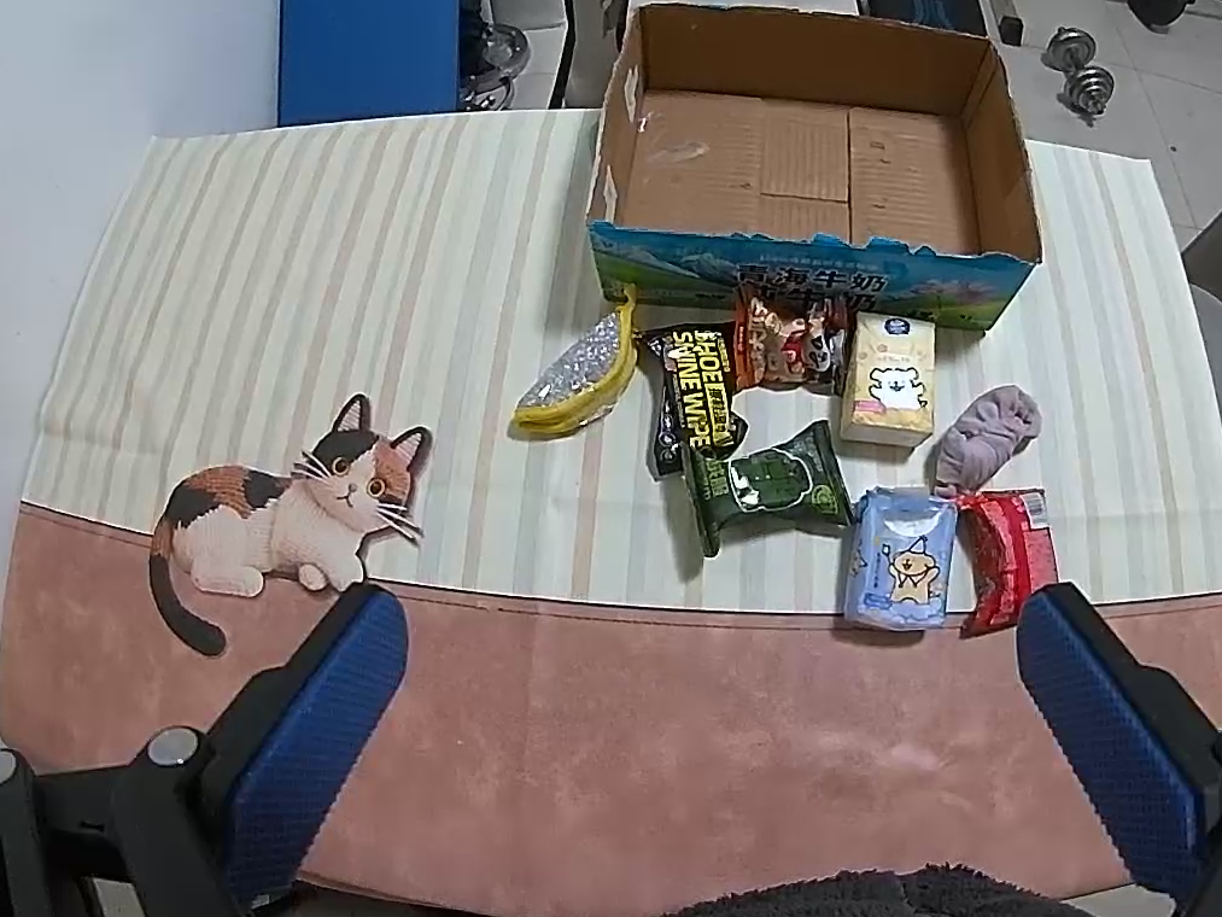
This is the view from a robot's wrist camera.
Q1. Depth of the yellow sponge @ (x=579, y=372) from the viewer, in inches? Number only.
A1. 20.5

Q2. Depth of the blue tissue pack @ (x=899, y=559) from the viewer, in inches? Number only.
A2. 18.7

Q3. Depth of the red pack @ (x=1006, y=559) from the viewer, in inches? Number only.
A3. 18.3

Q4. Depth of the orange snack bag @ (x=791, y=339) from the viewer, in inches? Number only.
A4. 20.6

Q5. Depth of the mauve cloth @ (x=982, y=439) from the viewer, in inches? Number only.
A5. 19.6

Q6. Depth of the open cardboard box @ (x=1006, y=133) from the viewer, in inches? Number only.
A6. 21.6

